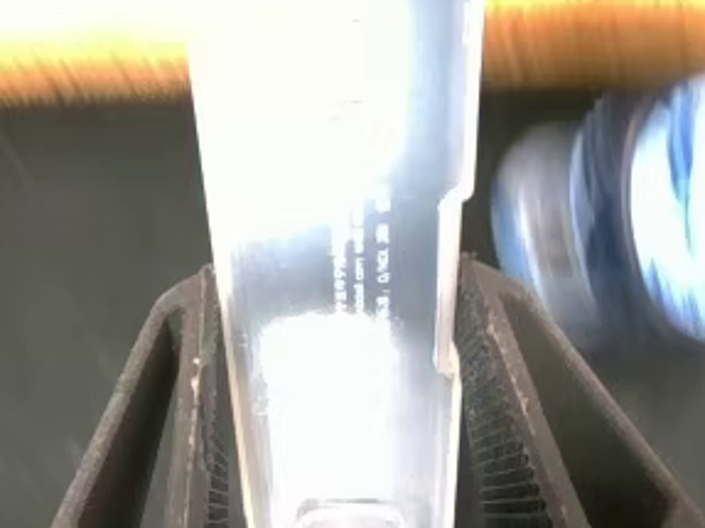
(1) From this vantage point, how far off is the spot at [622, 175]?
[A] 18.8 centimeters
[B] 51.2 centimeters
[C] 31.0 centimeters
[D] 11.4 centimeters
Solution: [A] 18.8 centimeters
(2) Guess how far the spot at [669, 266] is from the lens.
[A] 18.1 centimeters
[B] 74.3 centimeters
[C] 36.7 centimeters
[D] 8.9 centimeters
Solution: [A] 18.1 centimeters
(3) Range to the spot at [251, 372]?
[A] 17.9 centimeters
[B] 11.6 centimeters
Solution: [B] 11.6 centimeters
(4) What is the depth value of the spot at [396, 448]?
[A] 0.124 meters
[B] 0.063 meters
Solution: [A] 0.124 meters
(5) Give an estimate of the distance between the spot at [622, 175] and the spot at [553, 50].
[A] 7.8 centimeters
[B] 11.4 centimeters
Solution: [A] 7.8 centimeters
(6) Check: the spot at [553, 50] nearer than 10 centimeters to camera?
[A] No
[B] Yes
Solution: [A] No
